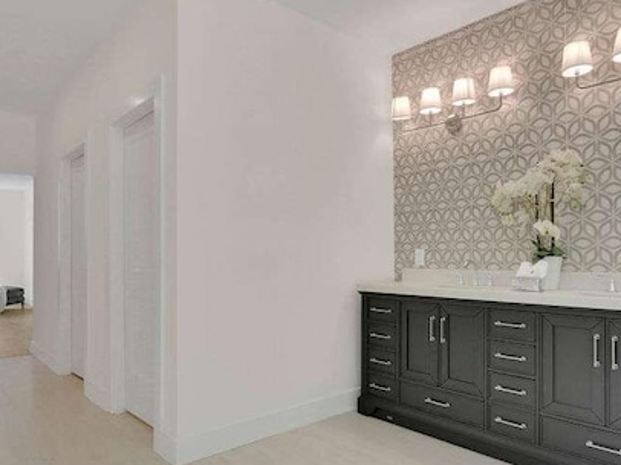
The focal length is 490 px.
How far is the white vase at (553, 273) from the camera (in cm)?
284.2
